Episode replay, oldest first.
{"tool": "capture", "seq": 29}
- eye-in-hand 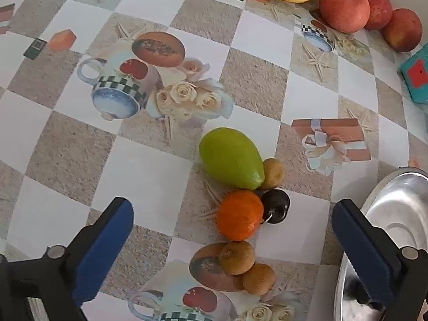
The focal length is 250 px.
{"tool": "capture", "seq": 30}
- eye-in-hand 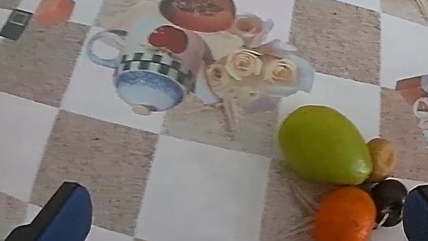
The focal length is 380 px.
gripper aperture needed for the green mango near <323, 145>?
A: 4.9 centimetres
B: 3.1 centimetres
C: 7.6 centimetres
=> A
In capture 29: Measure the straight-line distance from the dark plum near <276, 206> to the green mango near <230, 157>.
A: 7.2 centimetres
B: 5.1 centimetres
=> B
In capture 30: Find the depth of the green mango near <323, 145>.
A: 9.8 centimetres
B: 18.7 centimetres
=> B
